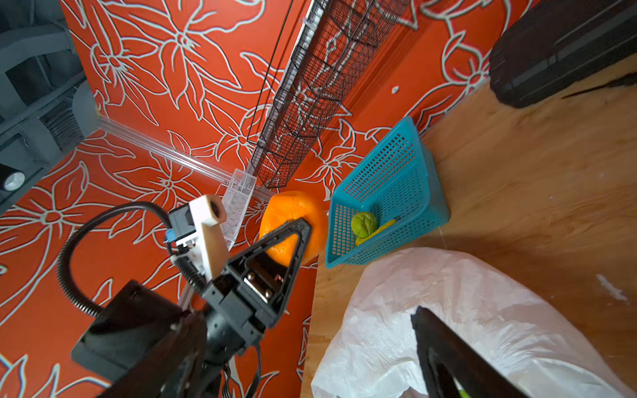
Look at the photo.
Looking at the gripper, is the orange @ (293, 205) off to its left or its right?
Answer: left
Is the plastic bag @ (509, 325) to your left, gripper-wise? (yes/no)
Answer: no
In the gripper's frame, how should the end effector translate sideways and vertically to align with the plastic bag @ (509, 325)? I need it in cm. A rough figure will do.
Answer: right 19, down 11
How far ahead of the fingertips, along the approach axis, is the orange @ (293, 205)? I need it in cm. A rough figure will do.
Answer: 13
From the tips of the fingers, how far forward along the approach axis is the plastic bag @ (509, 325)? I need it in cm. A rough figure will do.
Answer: 7
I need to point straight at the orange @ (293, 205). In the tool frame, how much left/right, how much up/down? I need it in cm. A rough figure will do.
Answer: left 2, down 2
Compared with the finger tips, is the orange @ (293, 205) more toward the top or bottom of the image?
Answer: top
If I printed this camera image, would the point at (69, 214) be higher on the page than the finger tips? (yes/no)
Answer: yes
